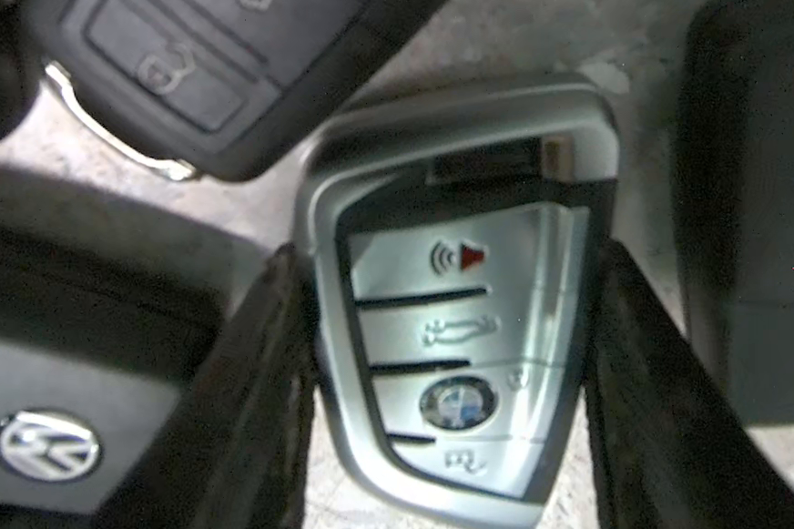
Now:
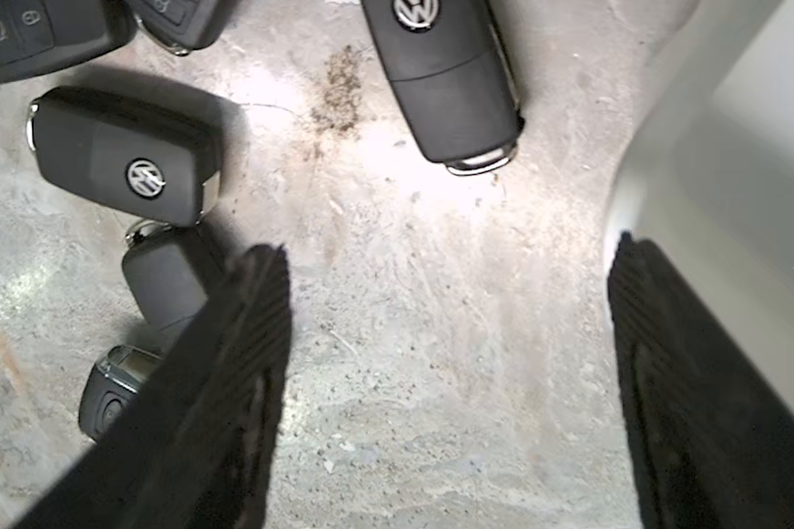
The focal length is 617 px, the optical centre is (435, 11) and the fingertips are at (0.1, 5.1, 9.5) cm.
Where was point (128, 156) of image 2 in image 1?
[4, 400]
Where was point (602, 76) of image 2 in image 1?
out of view
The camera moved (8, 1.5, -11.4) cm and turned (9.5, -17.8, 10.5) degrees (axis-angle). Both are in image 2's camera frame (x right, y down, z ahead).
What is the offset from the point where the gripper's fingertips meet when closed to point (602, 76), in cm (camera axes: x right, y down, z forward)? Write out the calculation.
Match in image 1: out of view, so can't triangulate
Depth by eye ≈ 17.3 cm
Right of the camera = (x − centre x) × depth ÷ focal length = (602 − 435) × 17.3 ÷ 617 = 4.7 cm
Down from the camera = (y − centre y) × depth ÷ focal length = (76 − 11) × 17.3 ÷ 617 = 1.8 cm
Offset = (right, down, depth) − fingertips = (4.7, 1.8, 17.3) − (0.1, 5.1, 9.5) = (4.6, -3.3, 7.8) cm
Between the fingers? no
